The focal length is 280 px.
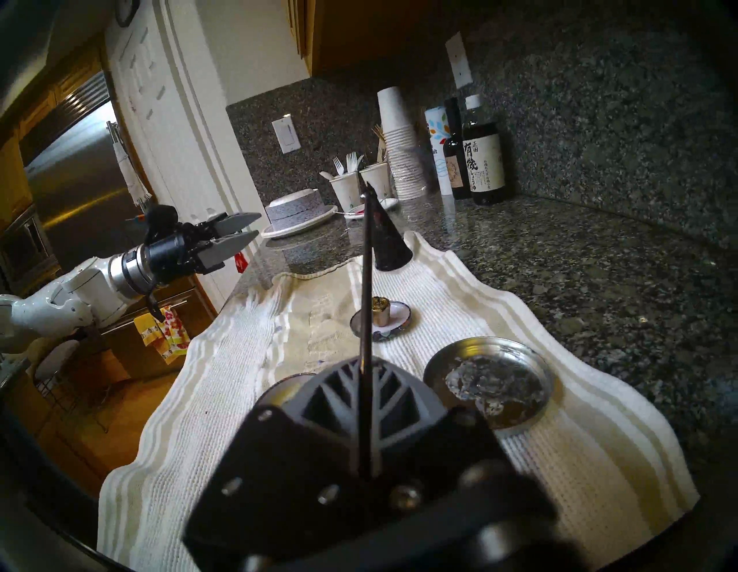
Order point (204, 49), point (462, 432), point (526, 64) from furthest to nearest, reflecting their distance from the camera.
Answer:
point (204, 49) > point (526, 64) > point (462, 432)

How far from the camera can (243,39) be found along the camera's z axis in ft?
2.642

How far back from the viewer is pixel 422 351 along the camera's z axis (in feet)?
0.756

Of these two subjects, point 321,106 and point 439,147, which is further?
point 321,106

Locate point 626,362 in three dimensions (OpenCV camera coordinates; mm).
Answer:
(178, 53, 160)

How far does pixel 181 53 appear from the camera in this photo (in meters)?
0.854

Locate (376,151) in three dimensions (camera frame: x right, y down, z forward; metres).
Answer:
(0.046, -0.487, 1.006)

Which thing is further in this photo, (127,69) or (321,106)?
(127,69)

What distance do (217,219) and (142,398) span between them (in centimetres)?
212.3

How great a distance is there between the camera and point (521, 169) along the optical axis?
1.685 feet

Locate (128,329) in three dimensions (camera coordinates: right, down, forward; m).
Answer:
(-1.684, 0.325, 1.782)

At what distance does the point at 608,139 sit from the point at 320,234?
615mm

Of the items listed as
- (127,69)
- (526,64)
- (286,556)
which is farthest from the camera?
(127,69)

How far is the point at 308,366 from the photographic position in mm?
253

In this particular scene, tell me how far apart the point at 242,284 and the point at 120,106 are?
175.3 cm

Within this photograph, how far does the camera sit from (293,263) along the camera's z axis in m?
0.578

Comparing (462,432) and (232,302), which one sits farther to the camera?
(232,302)

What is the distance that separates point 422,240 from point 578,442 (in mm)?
357

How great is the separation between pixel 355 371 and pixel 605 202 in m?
0.461

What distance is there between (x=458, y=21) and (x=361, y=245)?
513 millimetres

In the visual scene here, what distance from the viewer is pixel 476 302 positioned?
265mm

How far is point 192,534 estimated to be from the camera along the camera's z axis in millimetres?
40

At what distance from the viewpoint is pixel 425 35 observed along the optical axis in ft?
2.038
